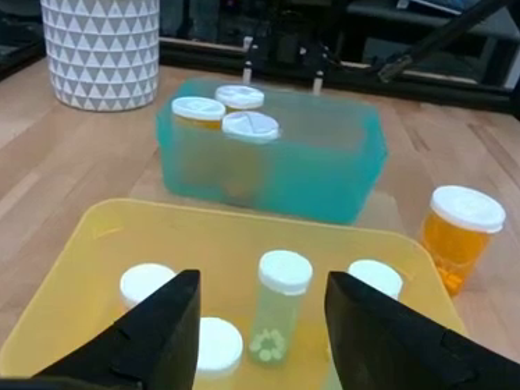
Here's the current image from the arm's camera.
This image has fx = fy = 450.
[request] How far forward, along the gripper's axis, is the yellow bin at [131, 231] from the tips of the jaws?
[reply] 14.8 centimetres.
[request] What's the fingertip-to-target distance if the target is the small bottle at [285, 268]?
[reply] 11.9 centimetres.
[request] Operator question: is the yellow bin on the right of the gripper?
[reply] Nope.
